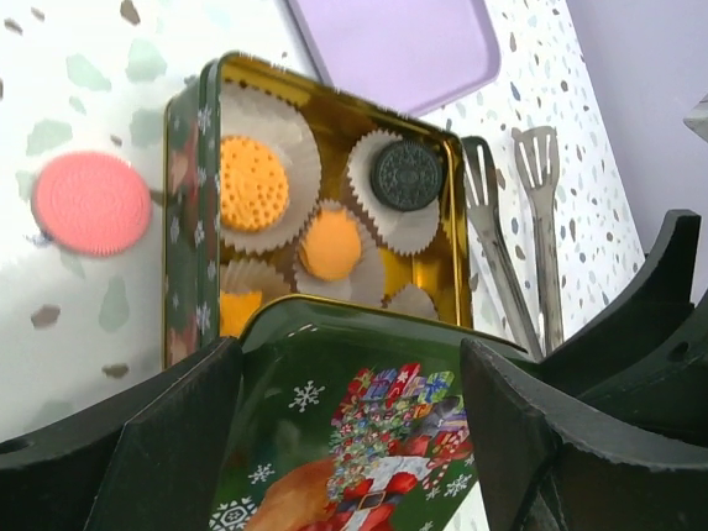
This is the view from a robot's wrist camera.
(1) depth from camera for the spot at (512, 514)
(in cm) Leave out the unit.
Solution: 9.6
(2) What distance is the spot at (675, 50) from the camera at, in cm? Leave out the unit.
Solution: 56.6
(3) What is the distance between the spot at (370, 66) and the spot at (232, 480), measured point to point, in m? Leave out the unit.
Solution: 0.275
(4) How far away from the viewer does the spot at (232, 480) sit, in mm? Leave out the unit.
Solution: 159
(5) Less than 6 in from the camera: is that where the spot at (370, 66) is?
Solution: No
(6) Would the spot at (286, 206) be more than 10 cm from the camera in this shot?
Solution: Yes
